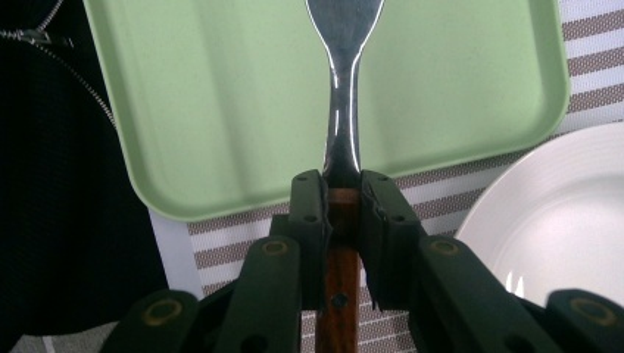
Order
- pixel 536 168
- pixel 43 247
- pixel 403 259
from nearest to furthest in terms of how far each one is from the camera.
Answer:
pixel 403 259 < pixel 536 168 < pixel 43 247

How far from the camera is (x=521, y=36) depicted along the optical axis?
0.661ft

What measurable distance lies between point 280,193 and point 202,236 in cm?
5.7

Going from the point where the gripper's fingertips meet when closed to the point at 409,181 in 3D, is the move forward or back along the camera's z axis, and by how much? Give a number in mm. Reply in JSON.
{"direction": "forward", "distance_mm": 96}

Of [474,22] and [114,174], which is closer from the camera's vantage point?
[474,22]

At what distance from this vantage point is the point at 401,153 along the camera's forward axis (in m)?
0.20

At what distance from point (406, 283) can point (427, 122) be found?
0.15 meters

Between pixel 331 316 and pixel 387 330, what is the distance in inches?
5.57

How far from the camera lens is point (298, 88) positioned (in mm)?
199

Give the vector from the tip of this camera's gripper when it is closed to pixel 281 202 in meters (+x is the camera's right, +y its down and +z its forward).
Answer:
(-0.027, 0.010, 0.089)

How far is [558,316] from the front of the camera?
5.4 centimetres

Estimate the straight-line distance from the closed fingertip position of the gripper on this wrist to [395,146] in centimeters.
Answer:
10.4

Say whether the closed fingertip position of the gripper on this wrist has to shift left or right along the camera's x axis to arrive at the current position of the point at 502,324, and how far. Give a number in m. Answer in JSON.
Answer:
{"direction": "right", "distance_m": 0.020}

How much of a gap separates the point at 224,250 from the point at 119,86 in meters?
0.12

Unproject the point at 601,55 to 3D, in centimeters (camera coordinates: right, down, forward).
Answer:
(18.7, -7.8, 20.6)

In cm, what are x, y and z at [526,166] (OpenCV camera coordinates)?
(11.7, -0.5, 17.3)

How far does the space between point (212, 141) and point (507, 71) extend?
0.19 m

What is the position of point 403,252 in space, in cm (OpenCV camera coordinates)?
(2.1, 1.8, 7.4)

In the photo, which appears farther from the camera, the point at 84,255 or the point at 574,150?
the point at 84,255

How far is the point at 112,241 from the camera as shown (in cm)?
23.9

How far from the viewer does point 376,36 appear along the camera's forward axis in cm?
19.9

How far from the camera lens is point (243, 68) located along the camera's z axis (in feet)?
0.65

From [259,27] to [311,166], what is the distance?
91 millimetres

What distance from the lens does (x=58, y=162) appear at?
8.59 inches

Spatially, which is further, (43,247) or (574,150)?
(43,247)

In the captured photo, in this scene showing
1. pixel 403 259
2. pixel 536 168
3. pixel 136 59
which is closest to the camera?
pixel 403 259

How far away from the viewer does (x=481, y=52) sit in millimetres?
202
